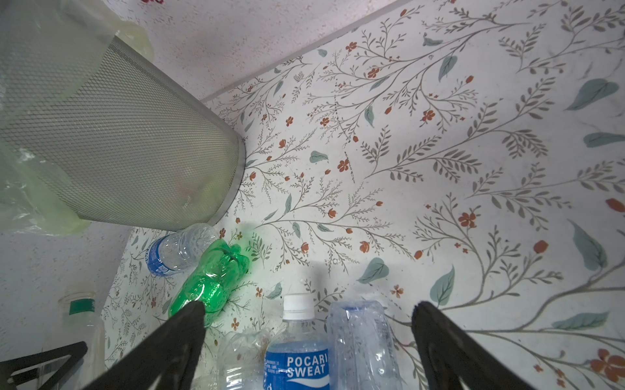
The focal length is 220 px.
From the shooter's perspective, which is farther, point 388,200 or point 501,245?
point 388,200

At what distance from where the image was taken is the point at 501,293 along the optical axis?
17.0 cm

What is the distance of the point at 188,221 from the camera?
1.202 feet

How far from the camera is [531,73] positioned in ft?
0.675

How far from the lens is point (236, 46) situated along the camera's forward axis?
48.7 cm

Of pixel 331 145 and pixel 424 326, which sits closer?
pixel 424 326

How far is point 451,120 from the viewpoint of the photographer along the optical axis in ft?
0.760

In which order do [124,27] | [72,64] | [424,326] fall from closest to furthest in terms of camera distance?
[424,326], [72,64], [124,27]

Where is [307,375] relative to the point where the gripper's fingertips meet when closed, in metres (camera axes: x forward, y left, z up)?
(0.082, 0.003, -0.090)

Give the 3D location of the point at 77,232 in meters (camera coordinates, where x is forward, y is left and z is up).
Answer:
(0.280, 0.299, -0.050)

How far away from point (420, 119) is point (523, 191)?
0.116m

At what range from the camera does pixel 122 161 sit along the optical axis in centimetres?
26.0

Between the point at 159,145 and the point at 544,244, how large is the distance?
0.405m

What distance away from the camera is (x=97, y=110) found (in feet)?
0.750

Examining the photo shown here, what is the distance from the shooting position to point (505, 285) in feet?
0.559

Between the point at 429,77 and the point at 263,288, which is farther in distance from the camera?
the point at 263,288

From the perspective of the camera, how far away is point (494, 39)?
9.20 inches

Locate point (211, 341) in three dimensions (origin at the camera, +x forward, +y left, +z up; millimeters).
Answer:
(319, 144, -205)

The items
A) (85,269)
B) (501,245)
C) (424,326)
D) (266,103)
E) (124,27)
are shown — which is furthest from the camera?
(85,269)

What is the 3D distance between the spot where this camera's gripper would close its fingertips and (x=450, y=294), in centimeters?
15.4

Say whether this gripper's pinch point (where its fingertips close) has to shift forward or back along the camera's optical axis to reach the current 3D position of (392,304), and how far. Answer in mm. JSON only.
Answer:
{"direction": "forward", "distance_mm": 114}

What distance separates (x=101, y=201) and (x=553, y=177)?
46.2cm

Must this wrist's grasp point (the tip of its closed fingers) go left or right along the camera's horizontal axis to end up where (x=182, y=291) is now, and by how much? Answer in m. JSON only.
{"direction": "left", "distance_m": 0.171}

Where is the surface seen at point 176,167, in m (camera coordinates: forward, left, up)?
(0.311, 0.190, 0.031)

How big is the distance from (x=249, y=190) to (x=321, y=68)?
0.763 ft

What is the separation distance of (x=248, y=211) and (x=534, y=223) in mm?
338

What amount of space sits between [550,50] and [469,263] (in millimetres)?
201
